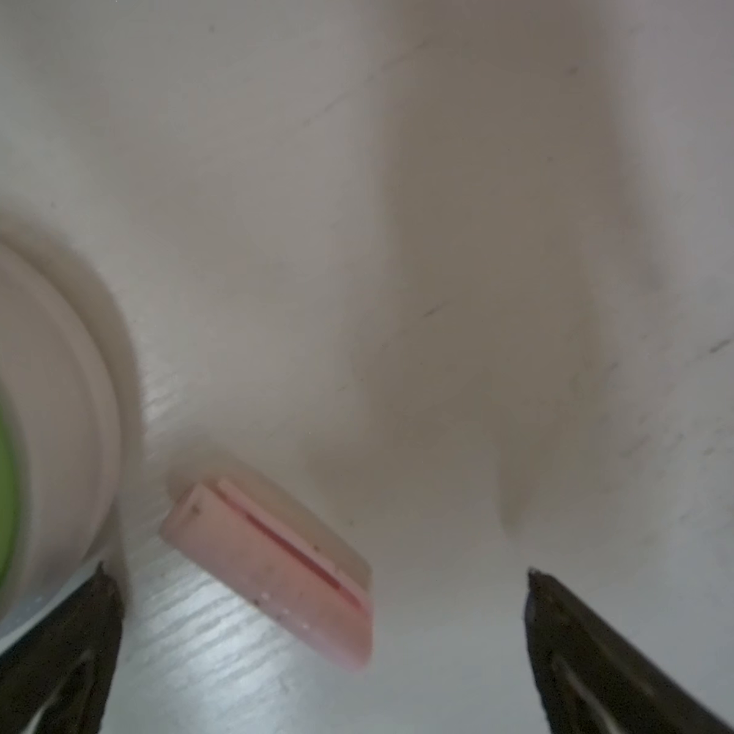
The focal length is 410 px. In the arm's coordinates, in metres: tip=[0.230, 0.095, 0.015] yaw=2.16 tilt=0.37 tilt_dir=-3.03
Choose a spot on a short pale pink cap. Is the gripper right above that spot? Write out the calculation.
Short pale pink cap: pixel (272, 565)
Spot straight below the gripper: (317, 593)
Gap right in the picture ≈ -0.011 m
Gap up in the picture ≈ 0.007 m
Picture right, in the arm's axes = (cos(yaw), sin(yaw)) = (cos(2.16), sin(2.16)) = (-0.556, 0.831)
Picture up, in the arm's axes = (-sin(yaw), cos(yaw)) = (-0.831, -0.556)
Move = gap right * picture right + gap up * picture up = -0.011 * (-0.556, 0.831) + 0.007 * (-0.831, -0.556) = (0.000, -0.013) m
Goal = tip + move = (0.230, 0.095) + (0.000, -0.013) = (0.230, 0.082) m
Length of the move = sqrt(0.000^2 + (-0.013)^2) = 0.013 m
Lined up (within 0.02 m)? 0.013 < 0.02, so yes
